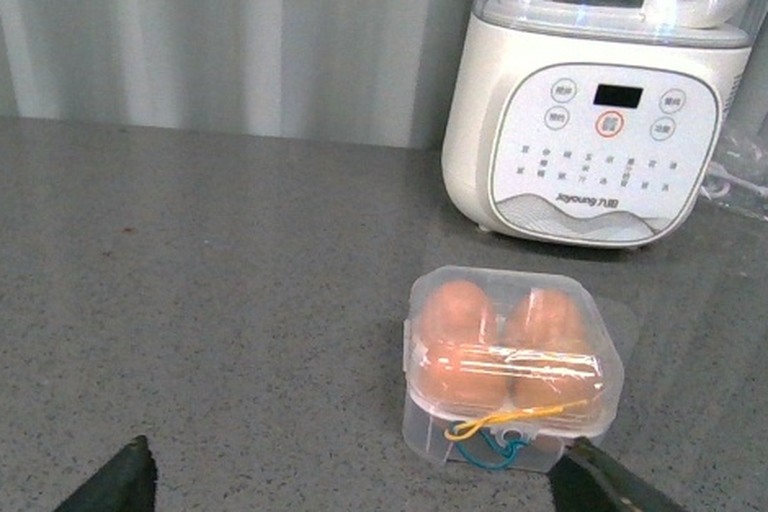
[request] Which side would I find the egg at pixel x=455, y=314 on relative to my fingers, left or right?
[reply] right
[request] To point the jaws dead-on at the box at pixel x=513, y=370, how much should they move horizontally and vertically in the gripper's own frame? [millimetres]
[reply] 94 mm to the right, 101 mm down
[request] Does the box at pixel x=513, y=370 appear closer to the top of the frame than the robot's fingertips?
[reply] yes
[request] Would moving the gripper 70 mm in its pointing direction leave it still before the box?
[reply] yes
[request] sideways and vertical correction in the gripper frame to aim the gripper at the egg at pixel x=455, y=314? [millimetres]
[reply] 76 mm to the right, 97 mm down
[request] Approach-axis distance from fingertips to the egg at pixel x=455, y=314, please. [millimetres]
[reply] 220 mm
